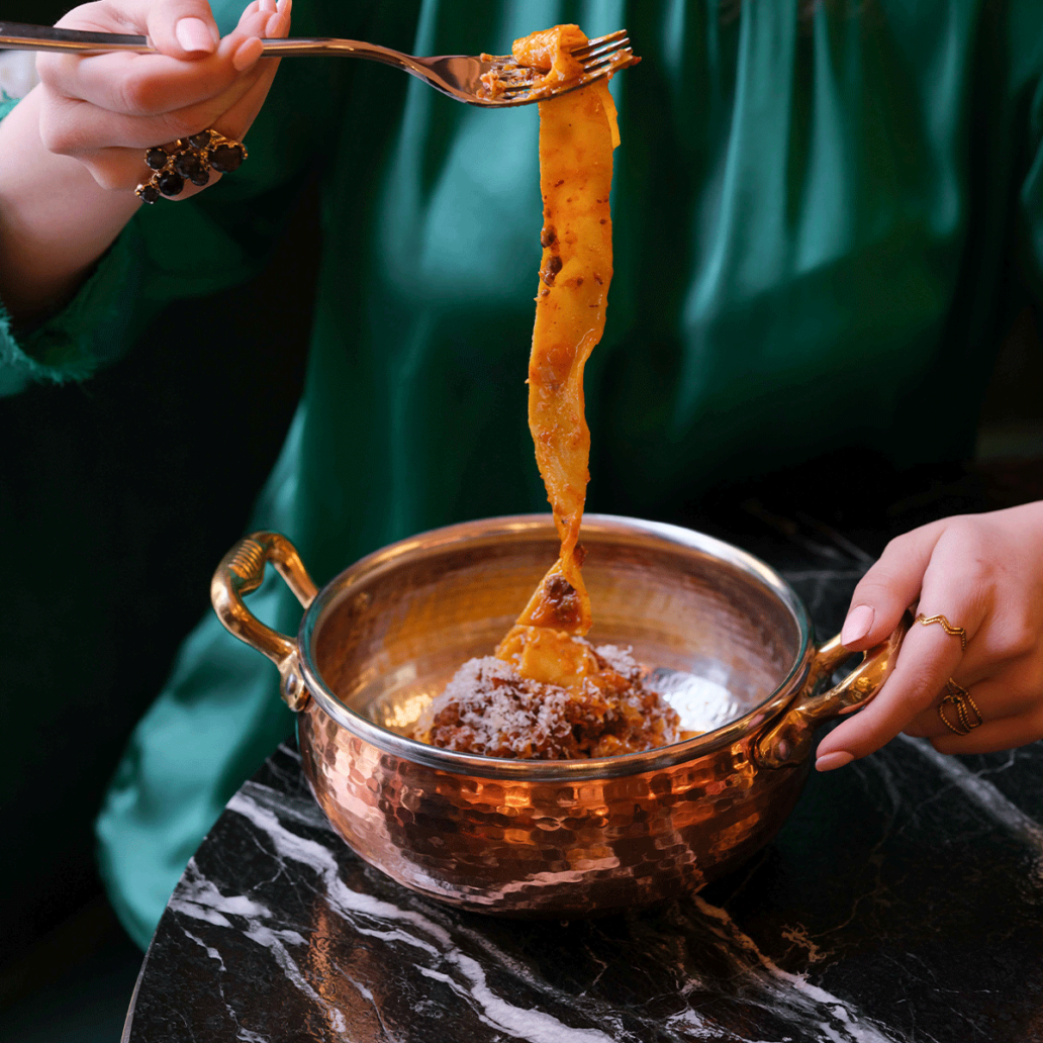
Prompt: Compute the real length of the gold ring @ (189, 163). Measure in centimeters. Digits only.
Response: 3.9

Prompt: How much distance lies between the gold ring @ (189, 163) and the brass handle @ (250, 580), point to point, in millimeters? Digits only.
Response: 144

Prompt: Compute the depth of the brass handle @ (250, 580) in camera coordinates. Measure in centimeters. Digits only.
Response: 52.9

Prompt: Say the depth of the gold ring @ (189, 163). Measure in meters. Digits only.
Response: 0.508

